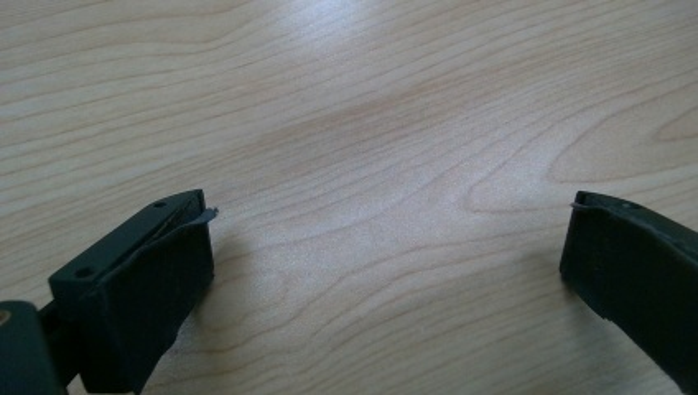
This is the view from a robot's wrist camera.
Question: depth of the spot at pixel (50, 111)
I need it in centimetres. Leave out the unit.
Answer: 12.0

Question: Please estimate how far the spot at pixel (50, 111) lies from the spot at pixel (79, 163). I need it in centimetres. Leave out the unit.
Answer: 2.7

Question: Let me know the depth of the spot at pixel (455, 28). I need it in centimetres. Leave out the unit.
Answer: 13.4

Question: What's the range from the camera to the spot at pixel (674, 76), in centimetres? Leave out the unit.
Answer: 12.3

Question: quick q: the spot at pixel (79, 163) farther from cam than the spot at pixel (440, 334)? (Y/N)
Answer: Y

